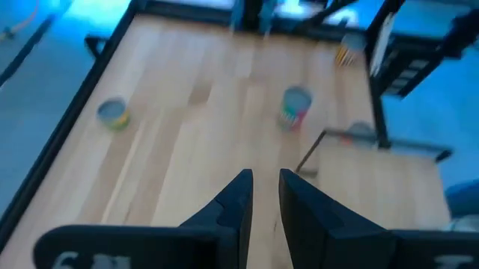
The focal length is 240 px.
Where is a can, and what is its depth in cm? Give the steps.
Position in the image: (112, 112)
Opposite edges: (104, 102), (126, 125)
Size in the image = sqrt((126 - 104)^2 + (125 - 102)^2) = 32 px
Real size: about 7.3 cm
Distance from the camera = focal length * real size / size in the image = 240 * 7.3 / 32 = 54.8 cm
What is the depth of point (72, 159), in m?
0.516
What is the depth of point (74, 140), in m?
0.537
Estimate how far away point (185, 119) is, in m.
0.580
